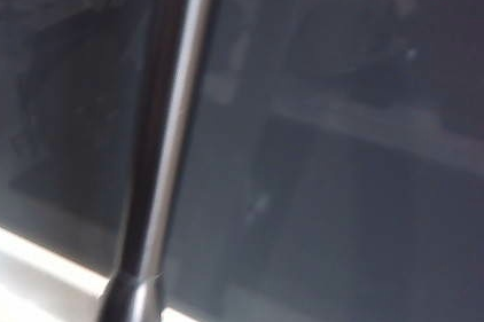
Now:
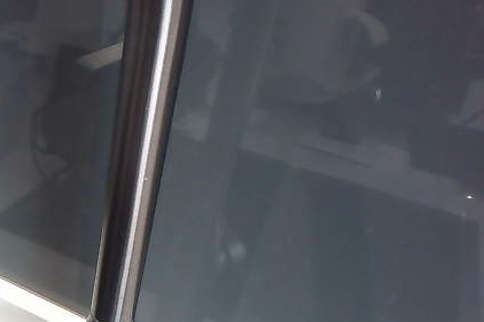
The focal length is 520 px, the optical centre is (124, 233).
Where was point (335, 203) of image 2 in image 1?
[373, 158]
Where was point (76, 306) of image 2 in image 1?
[97, 266]
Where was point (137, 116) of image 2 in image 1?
[167, 64]
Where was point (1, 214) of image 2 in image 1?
[20, 178]
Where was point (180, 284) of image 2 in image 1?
[206, 245]
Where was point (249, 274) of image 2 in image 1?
[278, 234]
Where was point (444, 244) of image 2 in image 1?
out of view
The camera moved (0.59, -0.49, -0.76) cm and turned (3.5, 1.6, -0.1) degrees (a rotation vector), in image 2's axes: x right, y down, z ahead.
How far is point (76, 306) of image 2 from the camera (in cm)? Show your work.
In image 1: (97, 266)
Lens distortion: small
Corrected for the turn = (97, 266) rotated by (-3.5, -1.6, 0.1) degrees = (82, 298)
Disparity in y = 298 − 306 = -8 px, too small to triangulate
Depth by eye ≈ 39.8 cm
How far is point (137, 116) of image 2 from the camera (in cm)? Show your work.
In image 1: (167, 64)
Lens distortion: small
Corrected for the turn = (167, 64) rotated by (-3.5, -1.6, 0.1) degrees = (152, 99)
Disparity in y = 99 − 116 = -17 px
Pixels from centre = 99 − 233 = -134 px
Depth = (focal length × move down − pixels from centre × move ahead) ÷ disparity = (520 × (-0.49) − (-134) × (-0.76)) ÷ (-17) = (-254.8 − 101.84) ÷ (-17) = -356.64 ÷ (-17) = 21.0 cm
